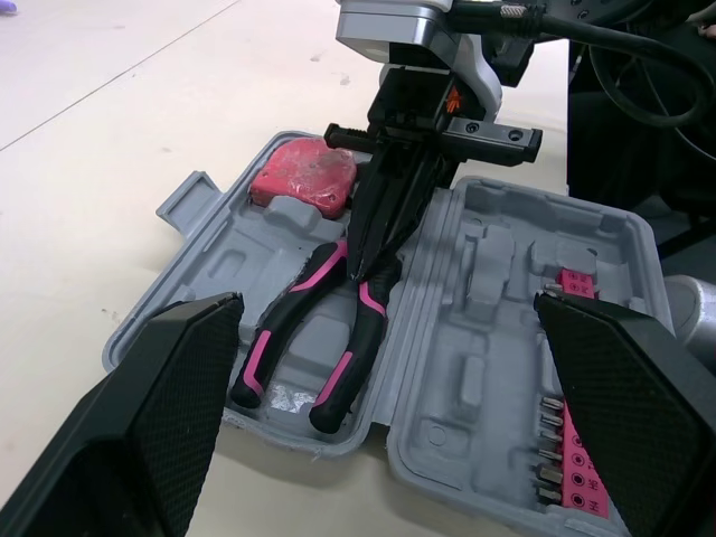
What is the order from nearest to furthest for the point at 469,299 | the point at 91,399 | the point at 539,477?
the point at 91,399 < the point at 539,477 < the point at 469,299

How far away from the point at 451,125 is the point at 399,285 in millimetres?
82

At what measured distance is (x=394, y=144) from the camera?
218 millimetres

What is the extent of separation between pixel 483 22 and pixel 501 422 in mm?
158

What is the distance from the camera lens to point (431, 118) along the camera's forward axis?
19.7 cm

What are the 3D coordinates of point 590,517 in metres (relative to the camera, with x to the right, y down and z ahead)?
(0.086, 0.090, 0.156)

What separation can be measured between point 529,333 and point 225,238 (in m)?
0.17

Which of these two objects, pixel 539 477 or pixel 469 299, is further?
pixel 469 299

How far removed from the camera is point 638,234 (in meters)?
0.26

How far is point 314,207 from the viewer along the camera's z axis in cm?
26.4

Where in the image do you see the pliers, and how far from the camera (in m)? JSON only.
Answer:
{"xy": [289, 323], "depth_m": 0.206}

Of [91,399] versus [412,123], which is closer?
[91,399]

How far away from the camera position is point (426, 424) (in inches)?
7.30

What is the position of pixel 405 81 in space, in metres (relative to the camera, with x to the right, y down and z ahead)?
(0.026, -0.087, 0.206)

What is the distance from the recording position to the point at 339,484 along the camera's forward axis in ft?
0.60

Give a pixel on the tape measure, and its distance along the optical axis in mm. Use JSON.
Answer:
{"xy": [302, 175], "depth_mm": 280}

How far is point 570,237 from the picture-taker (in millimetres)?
276

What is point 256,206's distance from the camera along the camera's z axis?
0.916ft

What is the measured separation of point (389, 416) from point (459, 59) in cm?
15.4
